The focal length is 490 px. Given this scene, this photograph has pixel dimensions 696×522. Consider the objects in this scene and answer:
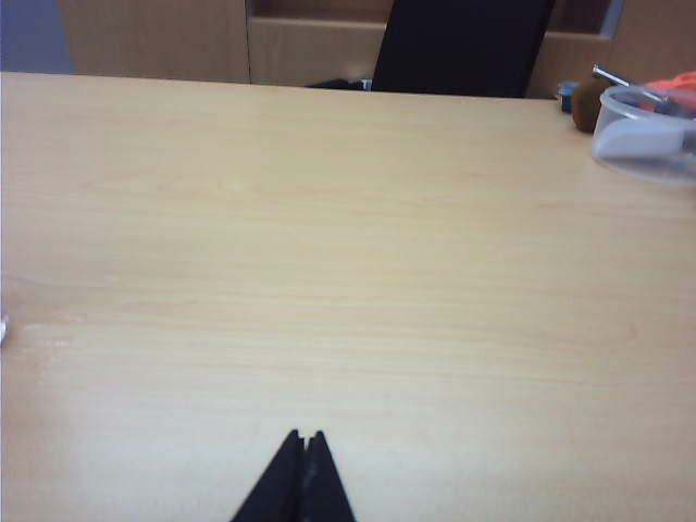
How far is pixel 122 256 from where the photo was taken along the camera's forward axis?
385 mm

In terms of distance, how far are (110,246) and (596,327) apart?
1.215 ft

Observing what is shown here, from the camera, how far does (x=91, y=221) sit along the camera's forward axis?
427mm

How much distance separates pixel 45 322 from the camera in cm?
31.7

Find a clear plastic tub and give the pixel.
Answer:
(650, 132)

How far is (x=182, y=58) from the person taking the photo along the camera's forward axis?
1338 mm

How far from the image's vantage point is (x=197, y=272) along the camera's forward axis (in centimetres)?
37.3

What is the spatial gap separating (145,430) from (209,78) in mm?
1299

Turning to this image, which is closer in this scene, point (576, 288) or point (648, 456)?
point (648, 456)

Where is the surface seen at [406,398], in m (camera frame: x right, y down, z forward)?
(0.030, 0.079, 0.282)

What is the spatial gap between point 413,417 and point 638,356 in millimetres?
163

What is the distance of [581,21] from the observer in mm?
1423

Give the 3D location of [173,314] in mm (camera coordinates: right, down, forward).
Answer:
(-121, 37, 331)

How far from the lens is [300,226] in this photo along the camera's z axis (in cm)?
44.2

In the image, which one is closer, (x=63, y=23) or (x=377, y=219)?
(x=377, y=219)

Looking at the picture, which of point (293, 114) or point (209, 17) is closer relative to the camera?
point (293, 114)

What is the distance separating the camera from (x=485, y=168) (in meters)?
0.583

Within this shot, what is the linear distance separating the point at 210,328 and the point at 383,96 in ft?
1.959
